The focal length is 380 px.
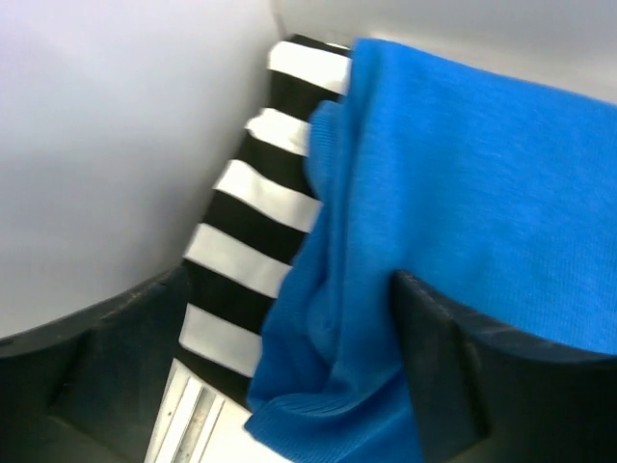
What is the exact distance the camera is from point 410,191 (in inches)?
5.76

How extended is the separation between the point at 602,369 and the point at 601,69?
21.2cm

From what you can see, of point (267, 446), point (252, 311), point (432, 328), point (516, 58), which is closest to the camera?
point (432, 328)

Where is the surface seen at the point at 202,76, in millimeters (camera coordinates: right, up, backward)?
(-47, 75, -179)

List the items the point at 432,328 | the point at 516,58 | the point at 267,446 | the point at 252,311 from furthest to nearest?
1. the point at 516,58
2. the point at 252,311
3. the point at 267,446
4. the point at 432,328

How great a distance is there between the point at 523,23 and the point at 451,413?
185 mm

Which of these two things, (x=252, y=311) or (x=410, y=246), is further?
(x=252, y=311)

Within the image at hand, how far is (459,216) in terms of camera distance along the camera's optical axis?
14.4cm

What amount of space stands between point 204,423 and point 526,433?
0.593ft

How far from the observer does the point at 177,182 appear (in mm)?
191

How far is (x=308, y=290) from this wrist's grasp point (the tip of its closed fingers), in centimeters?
1.1

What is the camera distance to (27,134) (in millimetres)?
105

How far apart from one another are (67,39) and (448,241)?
14.0 centimetres

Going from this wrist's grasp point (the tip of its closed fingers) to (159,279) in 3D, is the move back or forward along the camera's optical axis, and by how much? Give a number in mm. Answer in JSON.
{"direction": "back", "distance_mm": 20}

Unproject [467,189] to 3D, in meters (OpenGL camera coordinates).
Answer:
(0.065, 0.018, -0.147)

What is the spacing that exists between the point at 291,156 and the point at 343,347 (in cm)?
10.3

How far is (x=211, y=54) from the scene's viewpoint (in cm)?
17.8

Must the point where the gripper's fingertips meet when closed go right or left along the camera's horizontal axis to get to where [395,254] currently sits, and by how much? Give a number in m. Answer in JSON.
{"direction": "right", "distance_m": 0.040}

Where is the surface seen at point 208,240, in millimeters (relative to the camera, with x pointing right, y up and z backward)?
(-45, -3, -183)

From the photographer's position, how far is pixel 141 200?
0.168 m

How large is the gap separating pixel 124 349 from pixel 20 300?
53 mm

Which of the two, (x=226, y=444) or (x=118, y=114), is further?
(x=226, y=444)

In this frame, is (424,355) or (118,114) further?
(118,114)

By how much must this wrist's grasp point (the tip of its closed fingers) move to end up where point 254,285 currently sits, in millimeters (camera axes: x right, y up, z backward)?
(-17, -8, -33)

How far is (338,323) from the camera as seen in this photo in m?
0.138

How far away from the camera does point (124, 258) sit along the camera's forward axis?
0.562ft

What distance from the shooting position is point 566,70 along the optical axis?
7.77 inches
